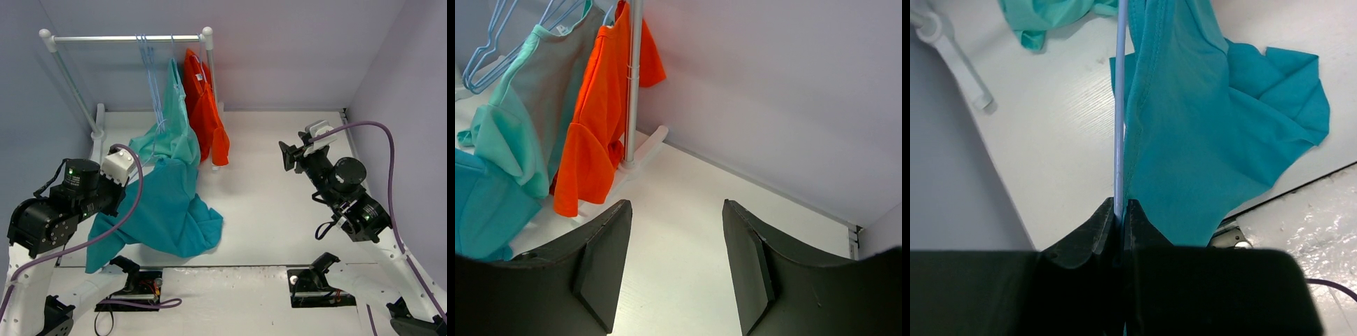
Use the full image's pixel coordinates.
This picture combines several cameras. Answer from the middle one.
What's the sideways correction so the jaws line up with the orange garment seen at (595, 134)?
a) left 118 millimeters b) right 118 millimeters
a)
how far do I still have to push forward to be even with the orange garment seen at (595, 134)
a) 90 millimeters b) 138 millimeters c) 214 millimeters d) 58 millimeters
c)
